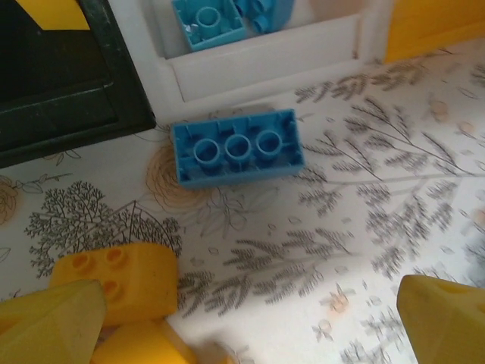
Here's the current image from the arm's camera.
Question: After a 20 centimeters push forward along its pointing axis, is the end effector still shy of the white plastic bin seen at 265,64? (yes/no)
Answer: No.

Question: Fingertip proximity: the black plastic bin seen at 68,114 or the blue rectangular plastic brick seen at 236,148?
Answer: It would be the blue rectangular plastic brick.

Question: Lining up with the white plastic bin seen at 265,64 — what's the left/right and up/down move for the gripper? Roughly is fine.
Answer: Roughly 1 centimeter right and 6 centimeters up.

